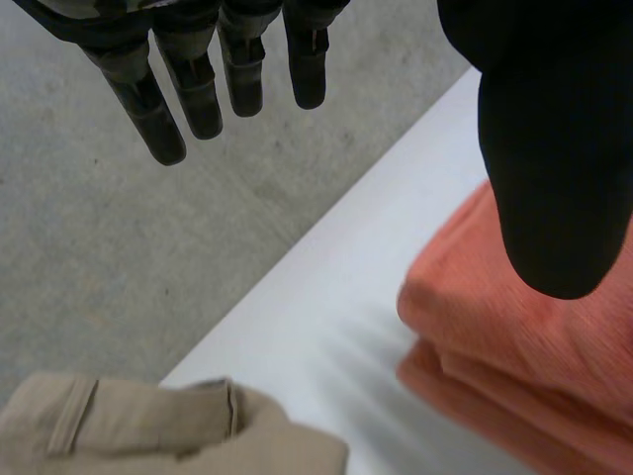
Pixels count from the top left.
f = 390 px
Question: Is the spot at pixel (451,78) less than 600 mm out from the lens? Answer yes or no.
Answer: No.

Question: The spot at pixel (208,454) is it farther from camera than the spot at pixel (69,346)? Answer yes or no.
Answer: No.

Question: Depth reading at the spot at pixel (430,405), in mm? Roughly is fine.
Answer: 249

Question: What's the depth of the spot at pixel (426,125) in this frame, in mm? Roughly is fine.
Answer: 715

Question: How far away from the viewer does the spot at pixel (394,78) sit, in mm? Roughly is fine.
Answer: 757

